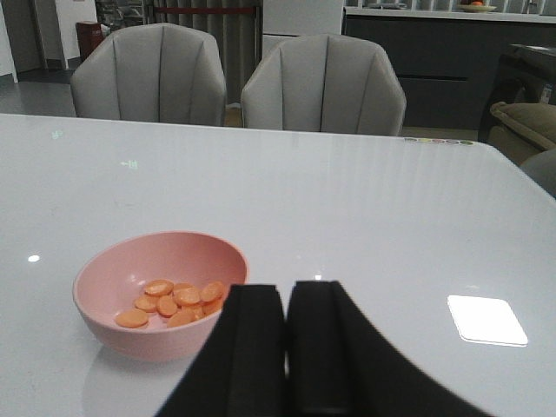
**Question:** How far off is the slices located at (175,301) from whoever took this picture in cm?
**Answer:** 36.8 cm

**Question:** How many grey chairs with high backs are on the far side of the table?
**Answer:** Two

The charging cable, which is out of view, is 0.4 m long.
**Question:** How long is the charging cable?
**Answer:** The charging cable is 0.4 m long.

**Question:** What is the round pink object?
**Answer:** A bowl

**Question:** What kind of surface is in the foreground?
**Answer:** It is a smooth, shiny white tabletop.

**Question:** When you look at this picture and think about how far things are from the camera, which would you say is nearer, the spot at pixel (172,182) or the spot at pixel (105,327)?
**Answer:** The spot at pixel (105,327)

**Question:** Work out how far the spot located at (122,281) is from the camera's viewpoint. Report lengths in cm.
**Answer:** 36.6 cm

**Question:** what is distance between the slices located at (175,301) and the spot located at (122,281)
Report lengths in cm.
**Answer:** 4.7 cm

